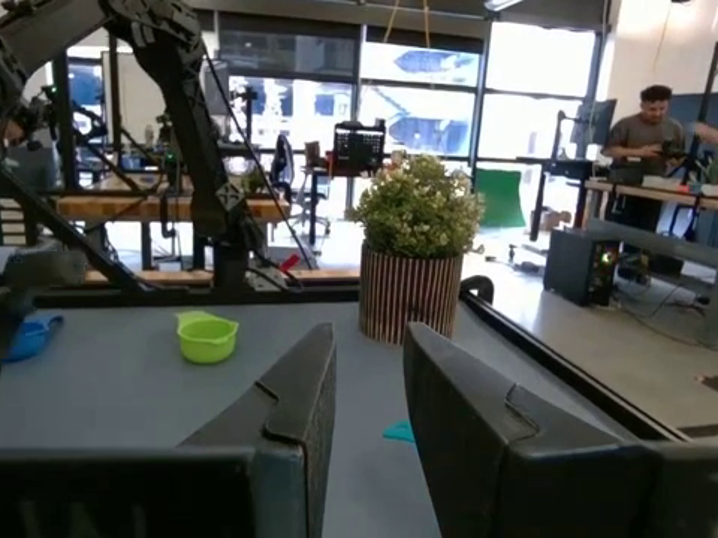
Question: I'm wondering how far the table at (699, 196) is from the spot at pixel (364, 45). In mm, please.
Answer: That's roughly 2633 mm.

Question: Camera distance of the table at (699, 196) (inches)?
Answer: Roughly 97.1 in.

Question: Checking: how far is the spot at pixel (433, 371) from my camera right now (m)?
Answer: Maybe 0.086 m.

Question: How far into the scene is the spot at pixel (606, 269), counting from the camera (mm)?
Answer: Close to 3194 mm.

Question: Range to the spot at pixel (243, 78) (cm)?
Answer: Somewhere near 385.0 cm.

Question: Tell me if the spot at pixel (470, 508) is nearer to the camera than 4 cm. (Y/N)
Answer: N.

